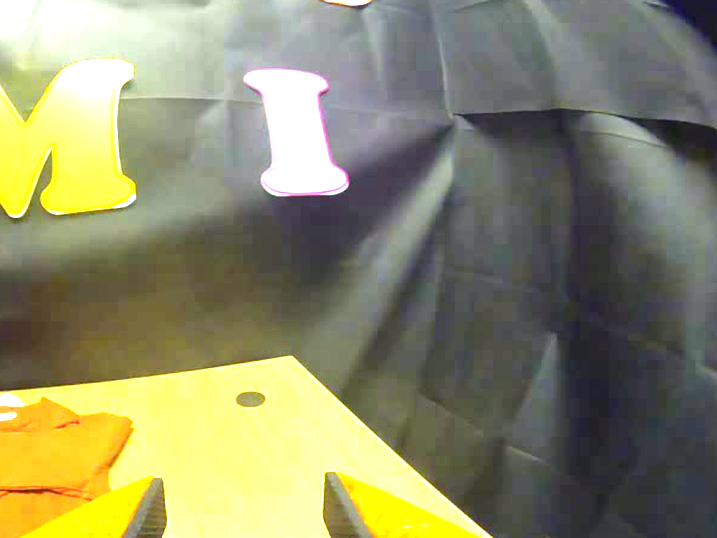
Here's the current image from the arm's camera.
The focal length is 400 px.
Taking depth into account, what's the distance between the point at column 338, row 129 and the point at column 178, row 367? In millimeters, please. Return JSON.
{"estimate_mm": 626}

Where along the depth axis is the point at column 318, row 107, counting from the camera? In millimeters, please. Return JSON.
{"estimate_mm": 703}

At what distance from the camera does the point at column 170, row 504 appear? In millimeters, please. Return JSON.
{"estimate_mm": 325}

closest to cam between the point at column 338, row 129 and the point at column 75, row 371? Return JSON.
{"estimate": "point at column 75, row 371"}

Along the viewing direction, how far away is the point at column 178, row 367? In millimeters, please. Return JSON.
{"estimate_mm": 665}

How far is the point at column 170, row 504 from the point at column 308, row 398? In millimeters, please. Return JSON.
{"estimate_mm": 336}

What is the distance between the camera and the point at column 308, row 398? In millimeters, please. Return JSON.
{"estimate_mm": 635}

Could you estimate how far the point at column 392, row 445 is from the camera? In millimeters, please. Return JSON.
{"estimate_mm": 1042}

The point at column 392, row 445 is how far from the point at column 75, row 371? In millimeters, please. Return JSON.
{"estimate_mm": 896}

